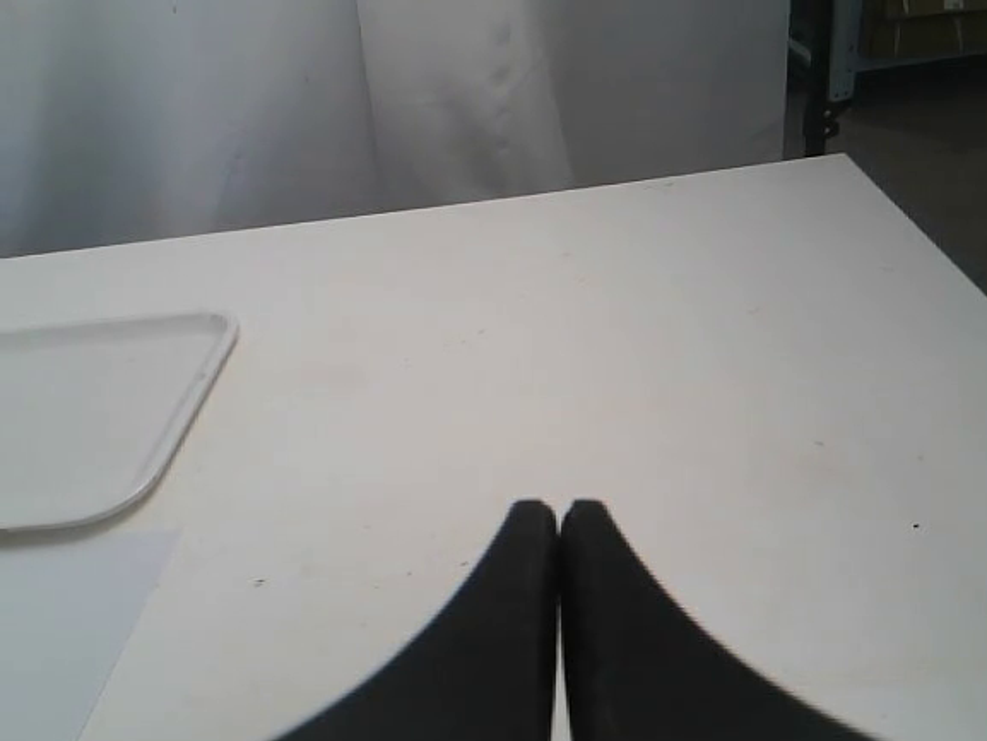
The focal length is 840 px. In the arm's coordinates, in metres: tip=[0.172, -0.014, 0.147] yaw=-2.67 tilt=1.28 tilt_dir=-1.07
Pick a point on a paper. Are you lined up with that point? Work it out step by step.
Paper: pixel (74, 598)
Where the gripper would land if lowered vertically: below the image
Offset right in the image ≈ -0.217 m
Offset up in the image ≈ 0.157 m
Image right, in the arm's axes = (cos(yaw), sin(yaw)) = (cos(-2.67), sin(-2.67)) = (-0.891, -0.454)
Image up, in the arm's axes = (-sin(yaw), cos(yaw)) = (0.454, -0.891)
Move = offset right × image right + offset up × image up = -0.217 × (-0.891, -0.454) + 0.157 × (0.454, -0.891) = (0.265, -0.041) m
Target = tip + move = (0.172, -0.014) + (0.265, -0.041) = (0.437, -0.055) m
Length of the move = √(0.265² + (-0.041)²) = 0.268 m
Lined up (within 0.02 m)? 0.268 ≥ 0.02, so no
